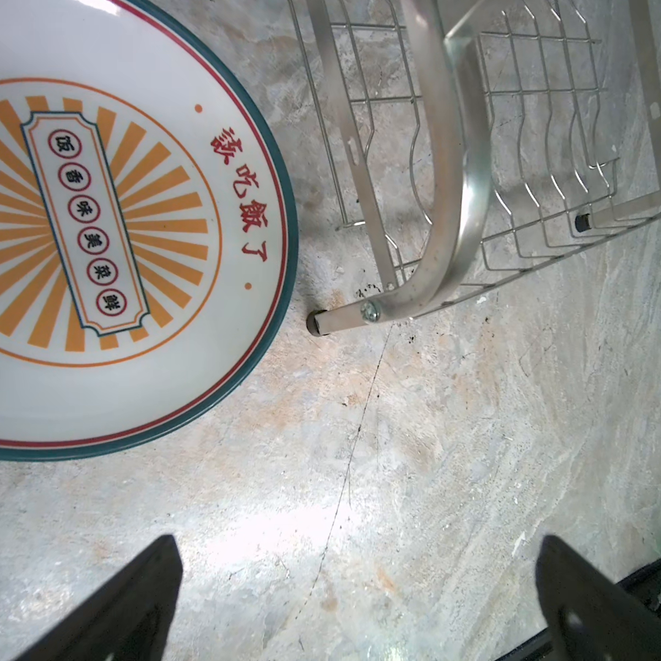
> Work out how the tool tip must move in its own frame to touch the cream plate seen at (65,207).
Go 134 mm to the left, 62 mm up and 121 mm forward.
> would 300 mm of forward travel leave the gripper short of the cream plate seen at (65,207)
no
